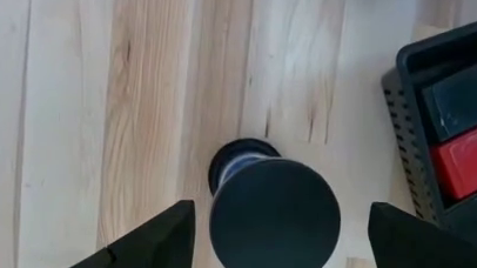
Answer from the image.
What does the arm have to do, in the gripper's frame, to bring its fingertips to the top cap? 0.001 m to the left / 0.014 m down / 0.019 m forward
